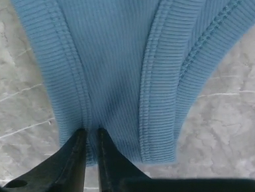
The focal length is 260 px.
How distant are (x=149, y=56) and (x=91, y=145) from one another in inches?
2.45

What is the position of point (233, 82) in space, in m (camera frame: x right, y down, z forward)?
(0.057, -0.007, 0.147)

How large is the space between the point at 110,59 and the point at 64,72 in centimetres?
2.2

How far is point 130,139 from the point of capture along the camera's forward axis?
0.155m

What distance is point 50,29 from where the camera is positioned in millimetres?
108

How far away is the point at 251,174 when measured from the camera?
8.17 inches

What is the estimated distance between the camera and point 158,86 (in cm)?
13.6

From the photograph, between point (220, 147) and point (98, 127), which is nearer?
point (98, 127)

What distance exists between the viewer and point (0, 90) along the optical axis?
123 millimetres

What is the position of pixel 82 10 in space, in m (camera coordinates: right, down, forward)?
(-0.019, -0.036, 0.108)

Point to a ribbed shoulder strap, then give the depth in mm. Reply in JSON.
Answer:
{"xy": [101, 42], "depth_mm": 118}

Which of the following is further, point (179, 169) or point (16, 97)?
point (179, 169)

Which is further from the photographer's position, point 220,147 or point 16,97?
point 220,147

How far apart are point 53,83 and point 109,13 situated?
0.041 metres

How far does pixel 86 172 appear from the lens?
174mm

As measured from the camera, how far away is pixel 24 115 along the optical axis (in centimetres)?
13.5

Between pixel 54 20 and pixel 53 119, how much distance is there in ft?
0.188

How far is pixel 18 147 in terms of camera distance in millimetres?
149
